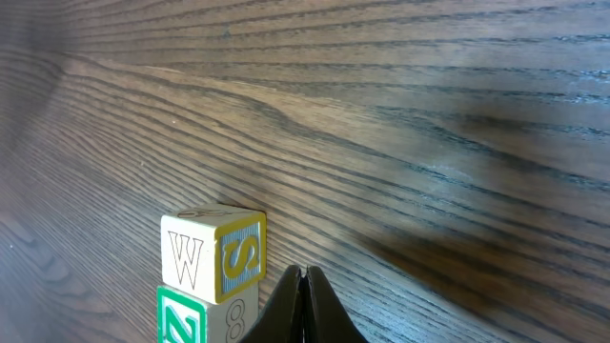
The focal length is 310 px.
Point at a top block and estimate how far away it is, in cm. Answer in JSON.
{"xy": [213, 233], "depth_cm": 10.8}
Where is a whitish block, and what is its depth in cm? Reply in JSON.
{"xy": [193, 320], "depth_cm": 11.6}
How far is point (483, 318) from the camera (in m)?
0.092
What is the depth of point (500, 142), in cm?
8.6
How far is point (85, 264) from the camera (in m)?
0.225
